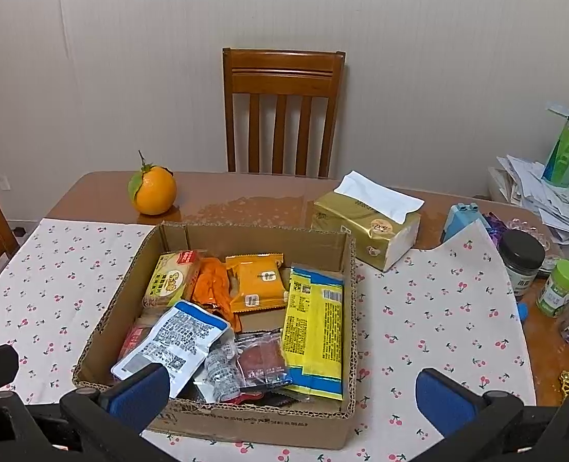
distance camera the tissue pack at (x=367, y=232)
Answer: 49.9 cm.
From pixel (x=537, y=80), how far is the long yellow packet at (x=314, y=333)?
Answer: 126.7 cm.
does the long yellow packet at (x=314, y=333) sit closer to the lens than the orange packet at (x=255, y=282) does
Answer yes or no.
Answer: Yes.
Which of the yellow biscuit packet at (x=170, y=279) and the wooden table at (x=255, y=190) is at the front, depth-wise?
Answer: The yellow biscuit packet.
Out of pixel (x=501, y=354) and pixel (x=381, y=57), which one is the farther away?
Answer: Pixel (x=381, y=57).
